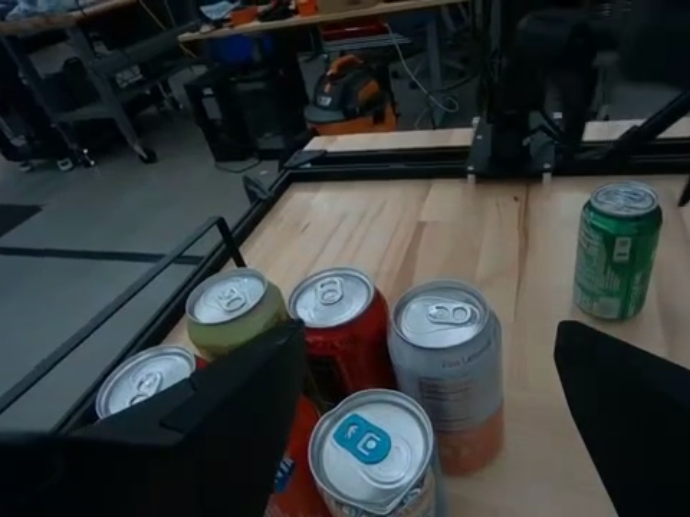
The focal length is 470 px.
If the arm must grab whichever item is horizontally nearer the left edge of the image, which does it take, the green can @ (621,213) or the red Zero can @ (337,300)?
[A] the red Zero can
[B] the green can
[A]
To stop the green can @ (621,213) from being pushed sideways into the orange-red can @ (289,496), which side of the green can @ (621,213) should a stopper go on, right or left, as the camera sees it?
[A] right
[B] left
[B]
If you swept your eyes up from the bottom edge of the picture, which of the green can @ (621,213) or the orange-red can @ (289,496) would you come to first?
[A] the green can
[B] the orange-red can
[B]
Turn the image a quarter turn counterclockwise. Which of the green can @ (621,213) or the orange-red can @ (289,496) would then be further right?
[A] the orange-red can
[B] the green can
[A]
